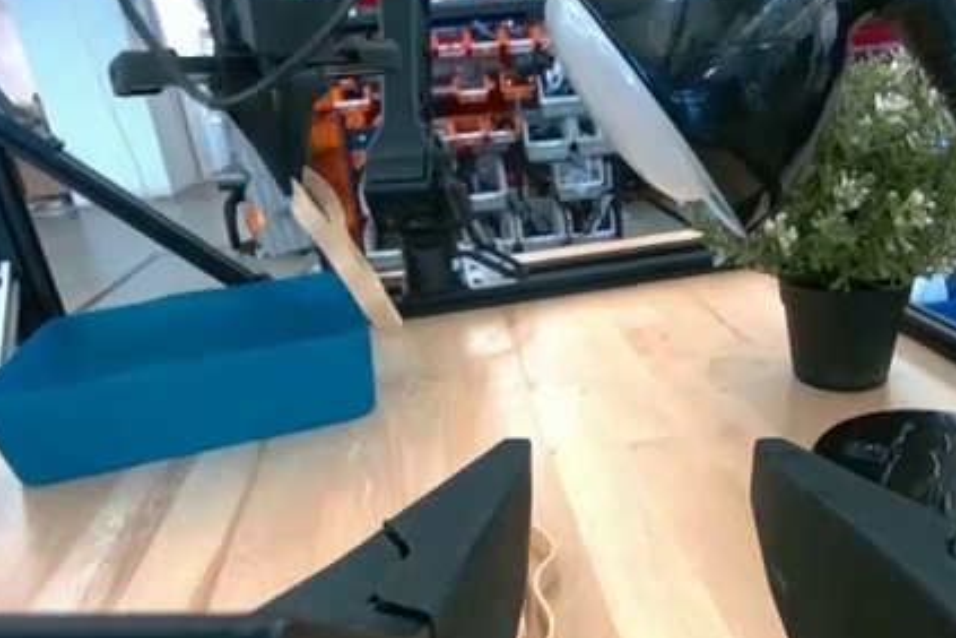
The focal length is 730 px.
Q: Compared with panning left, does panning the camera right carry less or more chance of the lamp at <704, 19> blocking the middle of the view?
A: more
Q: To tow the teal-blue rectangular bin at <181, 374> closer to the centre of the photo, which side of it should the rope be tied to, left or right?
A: right
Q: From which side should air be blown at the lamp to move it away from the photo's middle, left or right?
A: left
